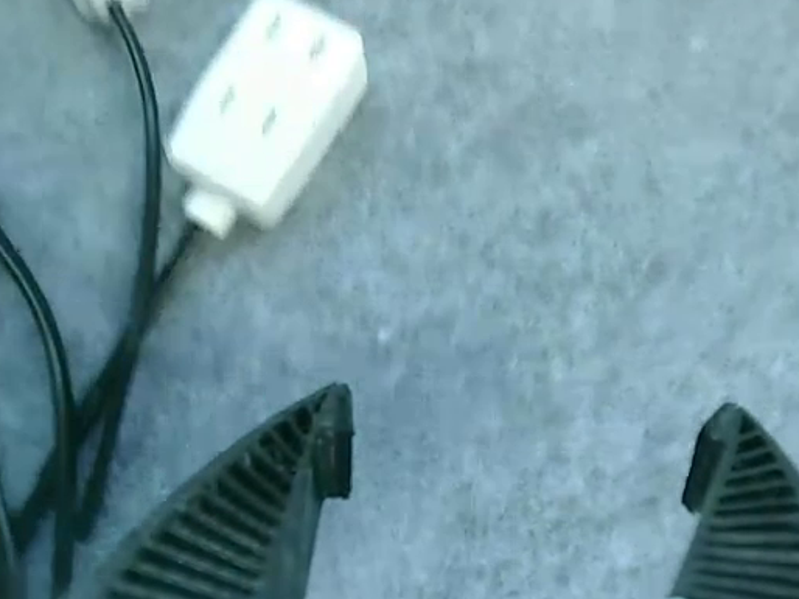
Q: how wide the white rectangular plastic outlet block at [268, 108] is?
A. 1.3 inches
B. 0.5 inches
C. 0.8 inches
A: A.
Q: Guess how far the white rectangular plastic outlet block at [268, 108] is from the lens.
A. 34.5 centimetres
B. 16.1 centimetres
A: B.
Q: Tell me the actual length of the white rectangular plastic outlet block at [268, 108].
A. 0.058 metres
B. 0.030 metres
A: A.
